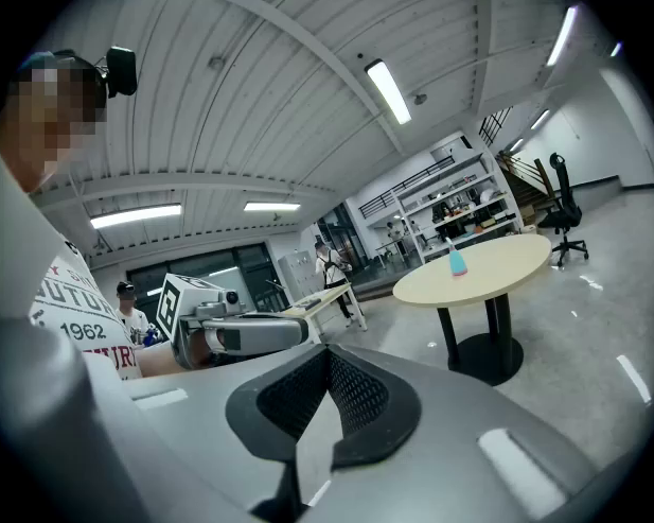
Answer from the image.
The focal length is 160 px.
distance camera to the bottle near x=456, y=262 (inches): 27.7
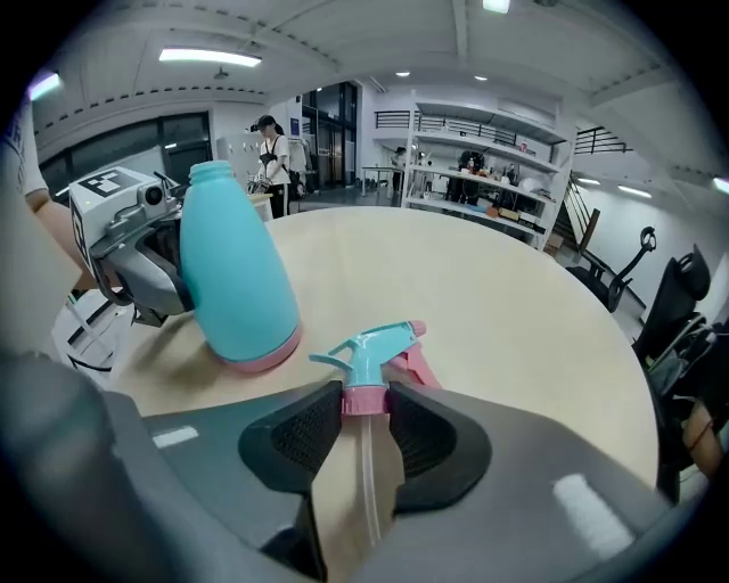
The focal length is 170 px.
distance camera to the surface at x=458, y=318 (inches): 8.0
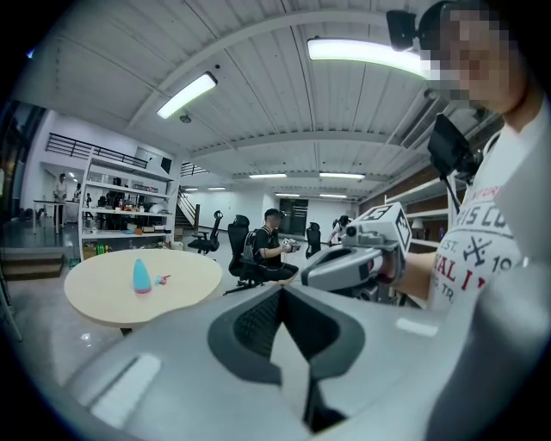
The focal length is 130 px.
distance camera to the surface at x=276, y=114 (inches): 72.1
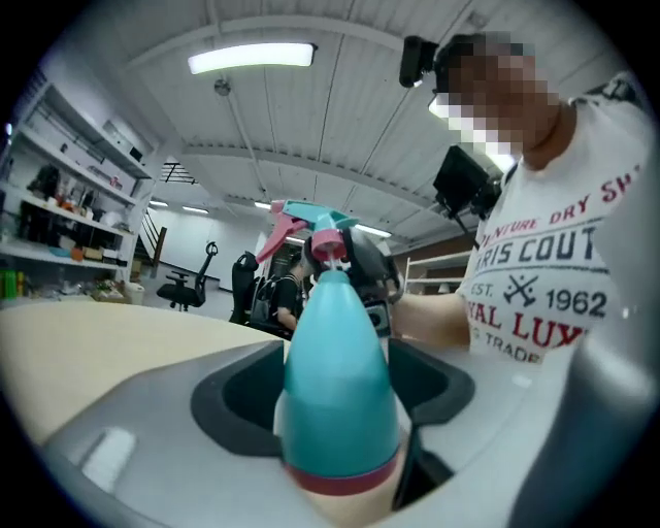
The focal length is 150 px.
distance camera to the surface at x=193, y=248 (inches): 170.9
